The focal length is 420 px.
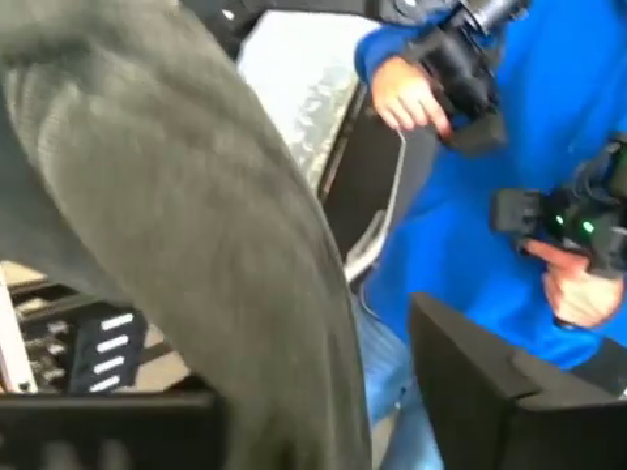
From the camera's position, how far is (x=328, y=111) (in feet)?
7.088

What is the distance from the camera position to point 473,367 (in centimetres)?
6.9

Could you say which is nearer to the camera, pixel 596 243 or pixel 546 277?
pixel 596 243

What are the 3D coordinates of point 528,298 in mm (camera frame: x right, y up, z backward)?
(338, -100, -646)

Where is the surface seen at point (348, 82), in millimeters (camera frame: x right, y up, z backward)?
(173, 751, -2086)

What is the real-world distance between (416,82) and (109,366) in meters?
0.619

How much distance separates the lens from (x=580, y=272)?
51.5 centimetres

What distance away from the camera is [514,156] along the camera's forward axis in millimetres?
631

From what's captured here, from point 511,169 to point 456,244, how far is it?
14.7cm

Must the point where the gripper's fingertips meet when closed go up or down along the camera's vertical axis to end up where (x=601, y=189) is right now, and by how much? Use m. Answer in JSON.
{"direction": "up", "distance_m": 0.071}

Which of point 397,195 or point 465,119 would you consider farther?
point 397,195

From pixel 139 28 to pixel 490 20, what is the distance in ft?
1.807

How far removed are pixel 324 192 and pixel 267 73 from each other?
0.672 metres

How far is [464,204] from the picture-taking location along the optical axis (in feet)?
2.243

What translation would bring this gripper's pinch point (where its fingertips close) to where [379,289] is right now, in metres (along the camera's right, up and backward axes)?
(0.113, -0.085, -0.704)

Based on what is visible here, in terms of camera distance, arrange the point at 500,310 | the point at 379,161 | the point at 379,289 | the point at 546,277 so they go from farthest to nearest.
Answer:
the point at 379,161 > the point at 379,289 > the point at 500,310 > the point at 546,277

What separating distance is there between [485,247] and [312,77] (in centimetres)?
168.1

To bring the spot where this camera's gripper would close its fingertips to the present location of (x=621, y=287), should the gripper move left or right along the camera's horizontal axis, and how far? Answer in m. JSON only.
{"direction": "right", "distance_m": 0.375}

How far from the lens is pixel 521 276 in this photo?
2.094 ft

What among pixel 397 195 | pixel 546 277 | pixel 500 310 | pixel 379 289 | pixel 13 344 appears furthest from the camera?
pixel 397 195

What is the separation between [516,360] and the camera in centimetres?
6.8

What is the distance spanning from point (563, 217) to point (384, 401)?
543 mm

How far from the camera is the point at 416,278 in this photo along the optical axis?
0.745 m

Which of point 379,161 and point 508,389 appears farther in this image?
point 379,161

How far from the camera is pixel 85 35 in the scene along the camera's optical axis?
0.344 feet

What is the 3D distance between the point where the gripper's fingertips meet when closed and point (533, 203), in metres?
0.533

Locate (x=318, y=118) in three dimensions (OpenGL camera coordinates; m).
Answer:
(0.025, 0.602, -2.184)
